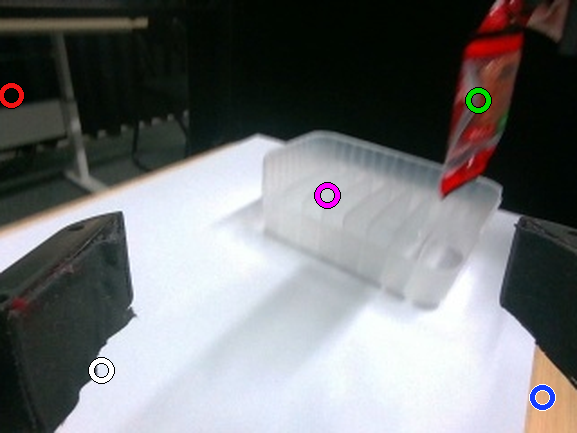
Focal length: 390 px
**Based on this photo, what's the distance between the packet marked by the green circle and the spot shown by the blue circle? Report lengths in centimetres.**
23.6 cm

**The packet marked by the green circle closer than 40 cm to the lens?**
yes

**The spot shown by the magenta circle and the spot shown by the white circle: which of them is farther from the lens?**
the spot shown by the magenta circle

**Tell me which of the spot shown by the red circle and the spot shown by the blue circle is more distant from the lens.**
the spot shown by the red circle

